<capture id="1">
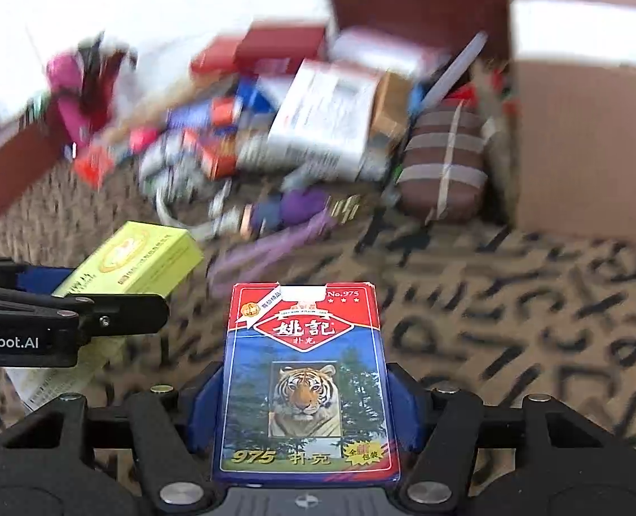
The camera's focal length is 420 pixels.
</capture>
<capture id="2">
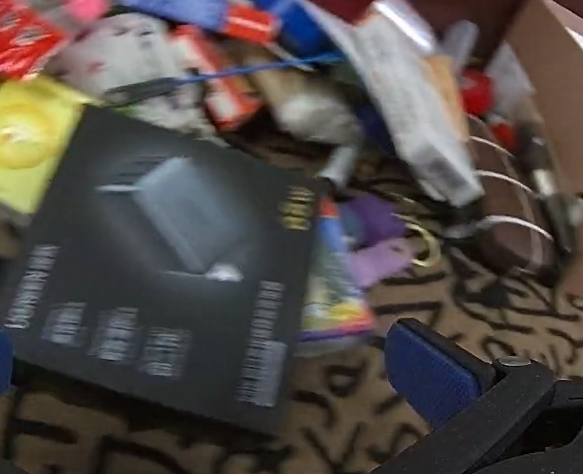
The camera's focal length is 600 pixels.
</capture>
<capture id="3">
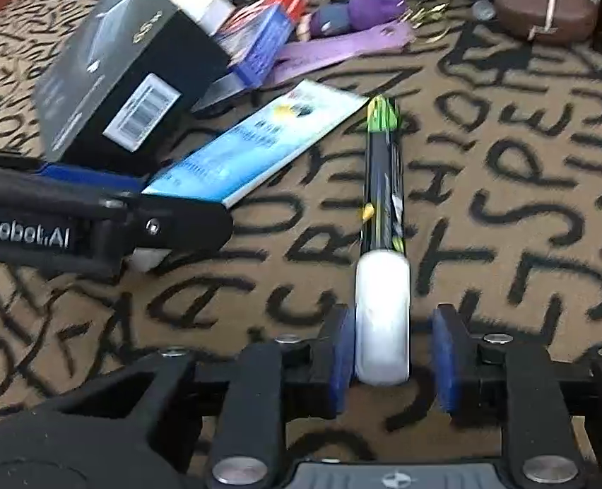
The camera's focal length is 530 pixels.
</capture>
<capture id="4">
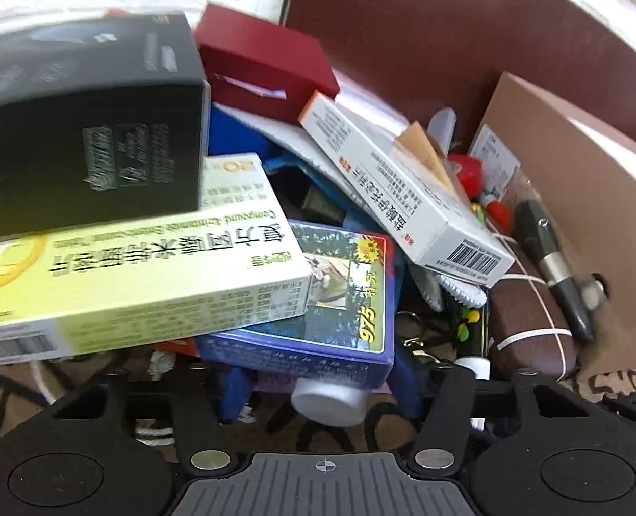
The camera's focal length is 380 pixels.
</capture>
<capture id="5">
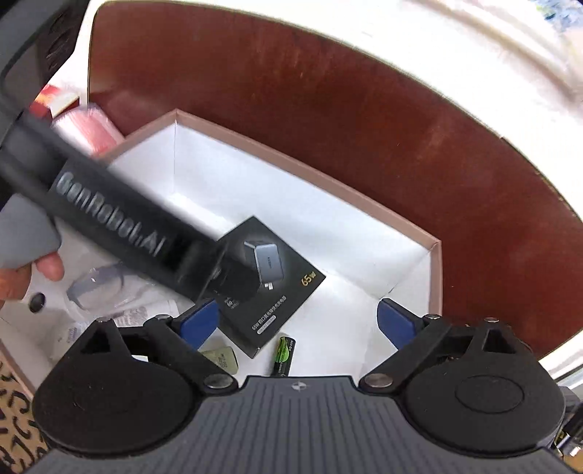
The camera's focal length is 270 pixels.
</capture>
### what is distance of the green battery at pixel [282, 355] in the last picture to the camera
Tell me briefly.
Around 10.3 in.

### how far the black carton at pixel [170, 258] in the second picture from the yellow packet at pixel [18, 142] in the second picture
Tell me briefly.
Estimated: 4.1 in.

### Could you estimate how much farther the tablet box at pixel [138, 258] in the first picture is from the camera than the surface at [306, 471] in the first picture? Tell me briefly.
About 4.1 in.

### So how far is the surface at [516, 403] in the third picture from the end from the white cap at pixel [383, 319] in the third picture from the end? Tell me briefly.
Roughly 3.6 in.

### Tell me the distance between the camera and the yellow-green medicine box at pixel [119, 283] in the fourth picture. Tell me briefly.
Roughly 3.6 in from the viewpoint.

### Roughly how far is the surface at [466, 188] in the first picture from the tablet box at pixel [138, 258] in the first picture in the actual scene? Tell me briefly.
Somewhere around 7.9 in.

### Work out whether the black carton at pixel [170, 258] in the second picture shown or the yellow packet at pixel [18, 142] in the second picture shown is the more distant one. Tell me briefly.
It would be the yellow packet.

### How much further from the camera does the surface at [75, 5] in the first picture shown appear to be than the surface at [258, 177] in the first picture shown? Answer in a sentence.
The surface at [75, 5] in the first picture shown sits 6.9 in further back.

